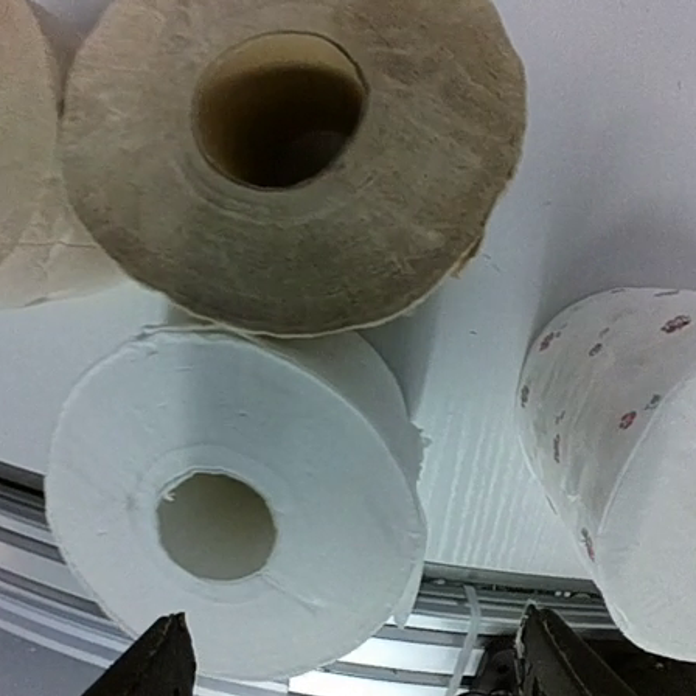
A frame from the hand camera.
If the arm was aimed at the dotted roll near (693,466) but stopped at the white roll near (235,505), on which side of its target did it miss, right or left?
[1] left [2] right
Answer: 1
In image coordinates where x increases rightward, what sign, positive or negative, does the horizontal displacement from the dotted roll near (693,466) to the white roll near (235,505) have?
[1] negative [2] positive
Answer: 1
